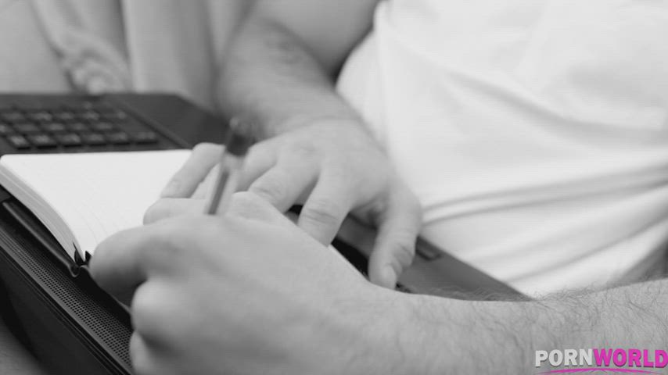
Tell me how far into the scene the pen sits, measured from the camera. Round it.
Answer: 53 cm.
